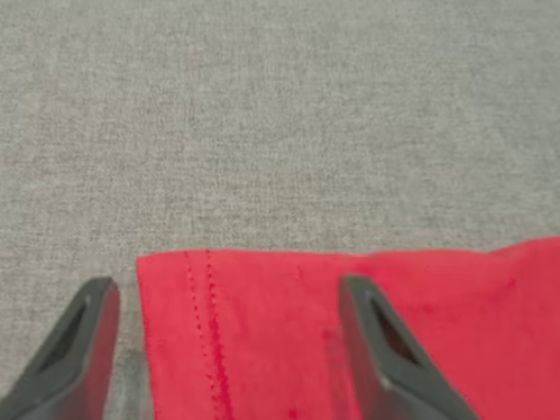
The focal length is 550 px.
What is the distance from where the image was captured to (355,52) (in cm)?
20.3

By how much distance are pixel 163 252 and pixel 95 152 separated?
0.140 feet

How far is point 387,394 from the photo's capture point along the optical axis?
7.9 cm

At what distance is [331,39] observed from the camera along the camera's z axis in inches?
8.19

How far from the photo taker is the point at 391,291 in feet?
0.451

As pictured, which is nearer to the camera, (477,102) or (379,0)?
(477,102)

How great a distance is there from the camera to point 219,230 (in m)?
0.147

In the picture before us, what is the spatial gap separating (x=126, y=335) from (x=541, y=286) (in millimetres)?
104

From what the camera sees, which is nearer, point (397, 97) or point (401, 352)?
point (401, 352)

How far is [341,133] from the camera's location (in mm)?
174

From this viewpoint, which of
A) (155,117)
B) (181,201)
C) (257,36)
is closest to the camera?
(181,201)

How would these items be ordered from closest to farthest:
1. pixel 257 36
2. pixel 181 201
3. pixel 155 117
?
pixel 181 201, pixel 155 117, pixel 257 36

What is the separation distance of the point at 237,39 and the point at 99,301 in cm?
13.6

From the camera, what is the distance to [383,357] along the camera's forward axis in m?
0.084

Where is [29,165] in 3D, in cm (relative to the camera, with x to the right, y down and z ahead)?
(-7.3, -1.3, 15.8)

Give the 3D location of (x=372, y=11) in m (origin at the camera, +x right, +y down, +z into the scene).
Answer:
(0.036, -0.077, 0.223)

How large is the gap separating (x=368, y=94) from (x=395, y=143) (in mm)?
24

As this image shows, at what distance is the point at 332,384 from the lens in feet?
0.400

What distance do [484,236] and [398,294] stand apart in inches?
1.29

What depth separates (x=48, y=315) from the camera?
0.422 ft

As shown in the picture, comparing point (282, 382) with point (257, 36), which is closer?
point (282, 382)

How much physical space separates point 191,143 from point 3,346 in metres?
0.078

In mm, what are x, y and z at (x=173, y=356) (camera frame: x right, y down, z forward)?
(-24, 33, 121)
